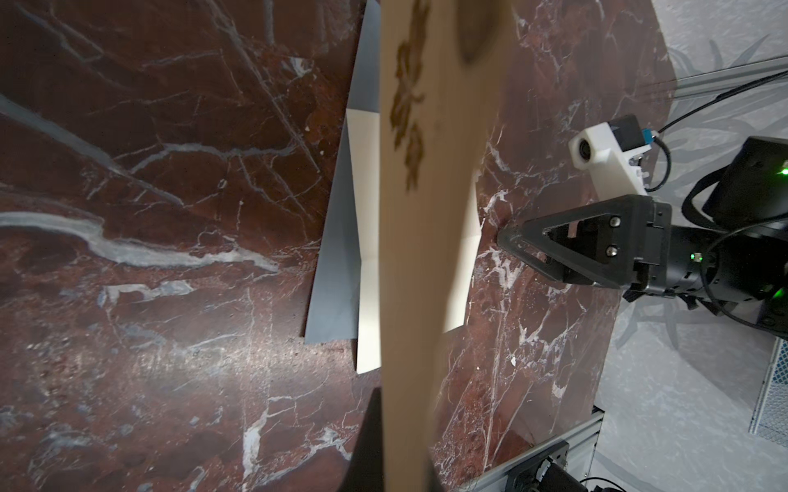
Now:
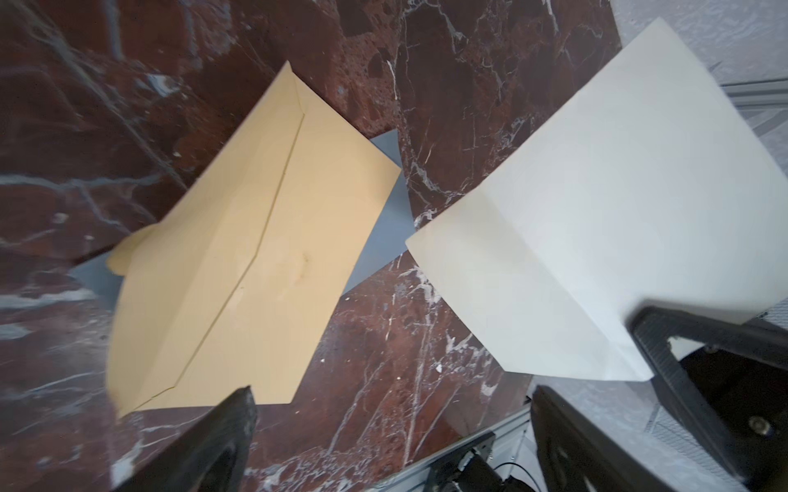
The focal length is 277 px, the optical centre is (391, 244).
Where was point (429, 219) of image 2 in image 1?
[501, 200]
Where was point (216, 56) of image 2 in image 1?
[338, 42]
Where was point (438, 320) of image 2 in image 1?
[512, 307]
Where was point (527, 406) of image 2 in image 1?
[596, 416]
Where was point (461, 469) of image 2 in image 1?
[539, 479]
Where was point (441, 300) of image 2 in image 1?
[513, 286]
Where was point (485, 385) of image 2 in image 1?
[556, 385]
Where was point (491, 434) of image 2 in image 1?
[565, 444]
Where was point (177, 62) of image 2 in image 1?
[311, 46]
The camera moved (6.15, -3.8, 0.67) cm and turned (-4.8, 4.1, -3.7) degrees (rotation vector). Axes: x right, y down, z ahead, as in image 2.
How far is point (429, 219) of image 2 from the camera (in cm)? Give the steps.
Match in image 1: (501, 200)
Lens distortion: small
Corrected for the turn = (501, 200) rotated by (4.8, -4.1, 3.7) degrees = (483, 184)
Disparity in x = 483 - 429 = 54 px
Pixels from centre = 483 - 391 = 92 px
Depth = (focal length × move right - pixels from centre × move ahead) / disparity = (277 × 6.15 - 92 × 0.67) / 54 = (1703.55 - 61.64) / 54 = 1641.91 / 54 = 30.4 cm
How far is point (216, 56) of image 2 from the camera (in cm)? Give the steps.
Match in image 1: (338, 42)
Lens distortion: small, but non-square pixels can throw off triangulation
Estimated depth ≈ 15.5 cm
